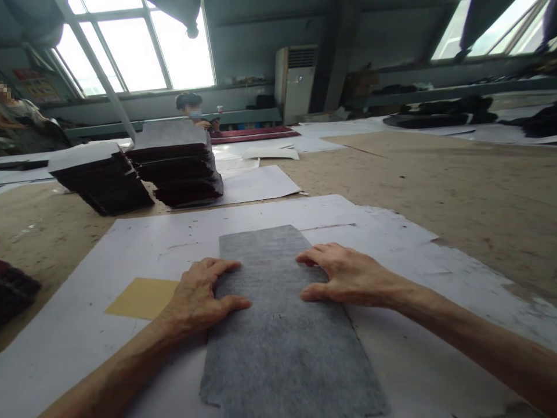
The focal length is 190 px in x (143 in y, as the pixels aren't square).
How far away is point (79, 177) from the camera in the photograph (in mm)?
321

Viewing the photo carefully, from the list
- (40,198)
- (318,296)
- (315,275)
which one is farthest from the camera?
(40,198)

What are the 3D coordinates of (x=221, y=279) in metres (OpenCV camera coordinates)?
(-0.085, 0.141, 0.266)

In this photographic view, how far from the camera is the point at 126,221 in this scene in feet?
1.330

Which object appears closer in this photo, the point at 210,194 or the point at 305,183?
the point at 210,194

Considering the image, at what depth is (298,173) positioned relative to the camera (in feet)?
2.229

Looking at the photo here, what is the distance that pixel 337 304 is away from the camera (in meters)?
0.255

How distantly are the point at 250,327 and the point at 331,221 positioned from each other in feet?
0.962

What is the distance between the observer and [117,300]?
0.226 meters

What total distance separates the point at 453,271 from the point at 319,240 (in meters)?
0.175

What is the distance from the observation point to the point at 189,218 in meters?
0.431

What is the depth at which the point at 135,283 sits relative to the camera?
255mm

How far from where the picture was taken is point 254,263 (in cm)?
30.1

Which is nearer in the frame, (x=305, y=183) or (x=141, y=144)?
(x=141, y=144)

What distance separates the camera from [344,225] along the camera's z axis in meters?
0.418

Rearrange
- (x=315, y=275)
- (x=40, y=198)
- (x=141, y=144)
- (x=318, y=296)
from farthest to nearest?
1. (x=40, y=198)
2. (x=141, y=144)
3. (x=315, y=275)
4. (x=318, y=296)

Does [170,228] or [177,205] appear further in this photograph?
[177,205]

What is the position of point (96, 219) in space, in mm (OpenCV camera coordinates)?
(-486, 37, 403)

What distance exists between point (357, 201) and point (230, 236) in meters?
0.324

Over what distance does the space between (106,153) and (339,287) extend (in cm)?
54.0

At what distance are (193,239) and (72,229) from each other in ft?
1.075

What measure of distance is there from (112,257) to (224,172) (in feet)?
1.689

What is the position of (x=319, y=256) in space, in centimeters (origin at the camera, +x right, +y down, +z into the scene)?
(4.8, 8.0, 25.4)
